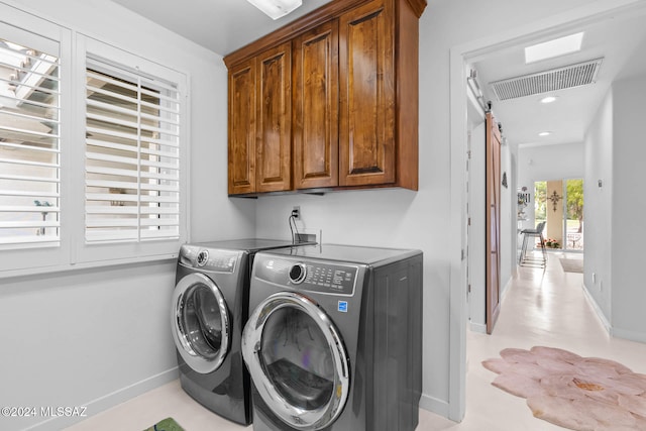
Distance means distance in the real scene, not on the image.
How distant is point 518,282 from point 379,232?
4.54 m

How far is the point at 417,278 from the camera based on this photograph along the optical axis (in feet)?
6.03

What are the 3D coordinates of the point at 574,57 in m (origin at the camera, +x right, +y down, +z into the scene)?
(2.10, -1.32, 2.62)

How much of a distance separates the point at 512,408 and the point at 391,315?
1.23m

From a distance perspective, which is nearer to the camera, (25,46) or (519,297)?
(25,46)

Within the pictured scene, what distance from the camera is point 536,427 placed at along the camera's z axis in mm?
1775

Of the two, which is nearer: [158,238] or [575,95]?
[158,238]

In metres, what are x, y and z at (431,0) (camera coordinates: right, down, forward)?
(0.65, -1.29, 1.88)

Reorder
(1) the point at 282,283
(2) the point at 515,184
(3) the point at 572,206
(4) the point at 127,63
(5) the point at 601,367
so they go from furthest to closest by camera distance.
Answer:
(3) the point at 572,206 > (2) the point at 515,184 > (5) the point at 601,367 > (4) the point at 127,63 > (1) the point at 282,283

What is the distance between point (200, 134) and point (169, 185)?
47cm

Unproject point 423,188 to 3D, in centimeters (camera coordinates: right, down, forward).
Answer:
(63, -17, 198)

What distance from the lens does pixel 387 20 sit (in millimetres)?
1712

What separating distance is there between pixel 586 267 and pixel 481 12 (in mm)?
4579

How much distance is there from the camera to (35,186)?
5.75 ft

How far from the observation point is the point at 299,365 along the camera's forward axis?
1525 millimetres

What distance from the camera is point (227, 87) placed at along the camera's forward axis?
2686 millimetres

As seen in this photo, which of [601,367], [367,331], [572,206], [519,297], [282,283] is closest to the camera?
[367,331]

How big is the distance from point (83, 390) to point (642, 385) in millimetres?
3727

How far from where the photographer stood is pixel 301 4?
75.2 inches

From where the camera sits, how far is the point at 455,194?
1.86 meters

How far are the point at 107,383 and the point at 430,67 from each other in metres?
2.82

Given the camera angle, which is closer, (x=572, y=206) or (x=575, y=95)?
(x=575, y=95)

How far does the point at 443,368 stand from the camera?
1.91 meters
